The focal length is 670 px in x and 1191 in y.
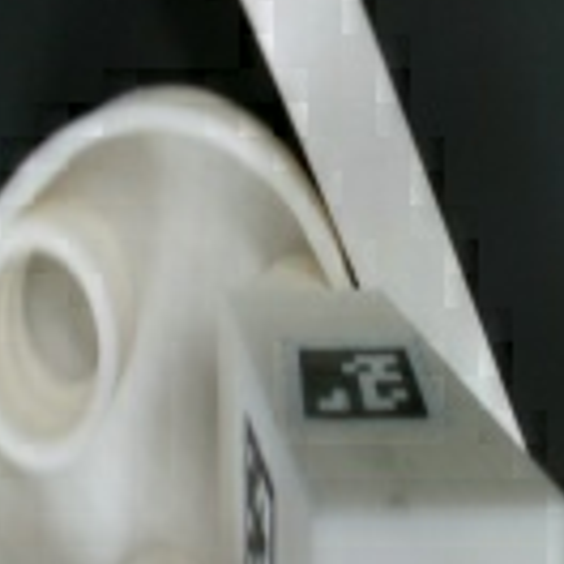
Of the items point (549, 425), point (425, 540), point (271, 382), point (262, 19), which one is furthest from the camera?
point (549, 425)

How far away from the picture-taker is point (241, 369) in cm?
12.8

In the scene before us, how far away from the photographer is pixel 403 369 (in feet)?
0.38

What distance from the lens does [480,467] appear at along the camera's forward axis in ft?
0.30

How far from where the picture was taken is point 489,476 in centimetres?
9.1

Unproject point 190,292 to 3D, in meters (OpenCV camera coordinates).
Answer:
(-0.023, 0.002, 0.171)

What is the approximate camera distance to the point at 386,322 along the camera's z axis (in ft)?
0.44

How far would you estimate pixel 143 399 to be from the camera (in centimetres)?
17.4

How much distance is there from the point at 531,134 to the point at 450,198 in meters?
0.02

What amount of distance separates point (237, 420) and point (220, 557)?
5.1 cm

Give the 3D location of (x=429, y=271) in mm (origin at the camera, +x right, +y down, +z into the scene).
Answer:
(33, -1, 150)

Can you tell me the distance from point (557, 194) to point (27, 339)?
0.14 meters

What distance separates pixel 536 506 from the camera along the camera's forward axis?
86 millimetres

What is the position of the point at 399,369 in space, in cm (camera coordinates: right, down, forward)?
(2.1, 0.9, 11.7)

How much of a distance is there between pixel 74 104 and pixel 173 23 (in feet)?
0.09

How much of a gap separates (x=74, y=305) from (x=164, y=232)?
0.03m

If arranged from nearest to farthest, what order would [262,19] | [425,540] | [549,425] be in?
[425,540], [262,19], [549,425]

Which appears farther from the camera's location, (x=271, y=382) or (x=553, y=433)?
(x=553, y=433)

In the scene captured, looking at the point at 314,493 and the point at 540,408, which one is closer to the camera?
the point at 314,493

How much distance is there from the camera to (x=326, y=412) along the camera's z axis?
0.10 m

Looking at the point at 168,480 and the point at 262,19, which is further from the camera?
the point at 168,480

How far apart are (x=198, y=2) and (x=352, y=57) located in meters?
0.05

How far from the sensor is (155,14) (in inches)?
6.76
